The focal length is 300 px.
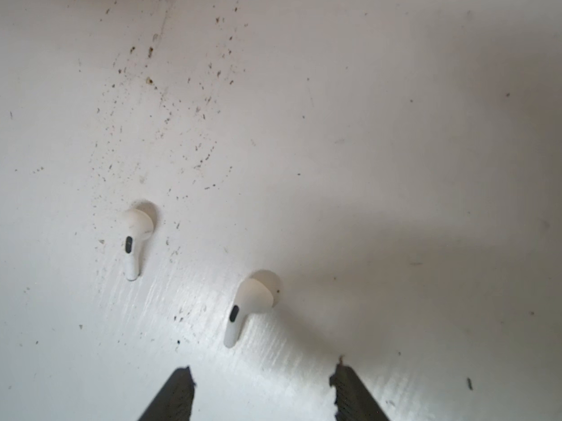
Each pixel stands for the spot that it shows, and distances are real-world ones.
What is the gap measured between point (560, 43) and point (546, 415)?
134 mm

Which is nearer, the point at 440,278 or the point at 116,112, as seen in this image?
the point at 440,278

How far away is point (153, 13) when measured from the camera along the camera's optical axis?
0.491 feet

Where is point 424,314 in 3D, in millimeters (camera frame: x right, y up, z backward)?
(59, -40, -129)

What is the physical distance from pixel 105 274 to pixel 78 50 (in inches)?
4.46

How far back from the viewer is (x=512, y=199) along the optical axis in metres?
0.12

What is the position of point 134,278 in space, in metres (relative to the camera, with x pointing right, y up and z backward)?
(-0.072, -0.031, -0.143)

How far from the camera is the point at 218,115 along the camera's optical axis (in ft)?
0.47

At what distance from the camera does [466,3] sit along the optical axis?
0.422 feet

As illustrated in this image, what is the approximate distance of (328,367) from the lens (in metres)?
0.13

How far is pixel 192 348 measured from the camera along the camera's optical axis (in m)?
0.14

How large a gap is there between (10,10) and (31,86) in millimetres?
44

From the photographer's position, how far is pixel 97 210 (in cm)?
15.2

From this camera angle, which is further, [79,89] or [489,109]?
[79,89]

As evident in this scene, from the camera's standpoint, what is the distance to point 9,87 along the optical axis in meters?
0.16

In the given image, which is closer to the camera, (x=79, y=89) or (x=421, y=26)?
(x=421, y=26)

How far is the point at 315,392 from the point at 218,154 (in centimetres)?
11.1

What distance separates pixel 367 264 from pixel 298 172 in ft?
0.16

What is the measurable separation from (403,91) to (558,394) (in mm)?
125

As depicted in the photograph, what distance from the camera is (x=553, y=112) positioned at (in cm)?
12.3

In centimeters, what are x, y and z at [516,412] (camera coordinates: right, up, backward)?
(9.1, -7.4, -12.3)
